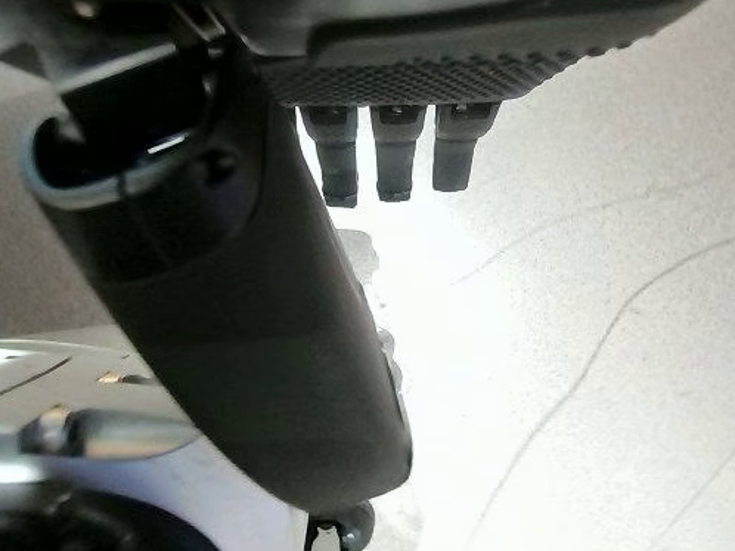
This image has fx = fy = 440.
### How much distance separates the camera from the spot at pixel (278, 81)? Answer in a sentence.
Measured from the camera, the spot at pixel (278, 81) is 0.071 m away.

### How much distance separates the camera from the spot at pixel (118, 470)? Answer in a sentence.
Measured from the camera, the spot at pixel (118, 470) is 0.094 m away.

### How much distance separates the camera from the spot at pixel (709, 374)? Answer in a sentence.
Measured from the camera, the spot at pixel (709, 374) is 0.576 m away.

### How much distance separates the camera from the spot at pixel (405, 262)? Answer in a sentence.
Measured from the camera, the spot at pixel (405, 262) is 0.583 m away.

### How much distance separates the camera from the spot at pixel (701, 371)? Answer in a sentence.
Measured from the camera, the spot at pixel (701, 371) is 0.576 m away.

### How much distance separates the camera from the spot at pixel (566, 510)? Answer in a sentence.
Measured from the camera, the spot at pixel (566, 510) is 0.573 m away.

